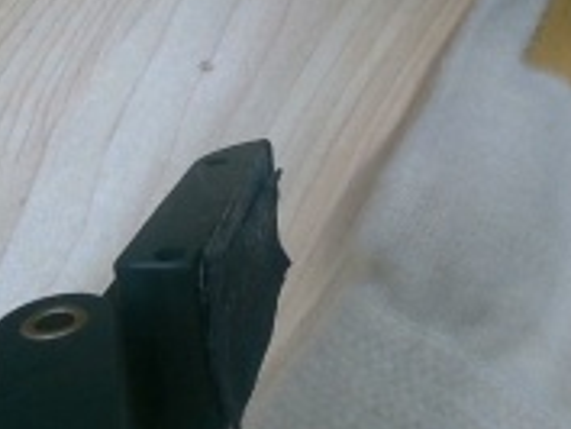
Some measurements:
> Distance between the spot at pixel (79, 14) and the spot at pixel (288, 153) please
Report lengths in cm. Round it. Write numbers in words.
eight centimetres
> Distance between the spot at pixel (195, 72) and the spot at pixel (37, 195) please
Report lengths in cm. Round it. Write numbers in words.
six centimetres
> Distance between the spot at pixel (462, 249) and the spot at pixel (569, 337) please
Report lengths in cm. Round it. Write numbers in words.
four centimetres
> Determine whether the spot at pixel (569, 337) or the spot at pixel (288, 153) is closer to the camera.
the spot at pixel (569, 337)
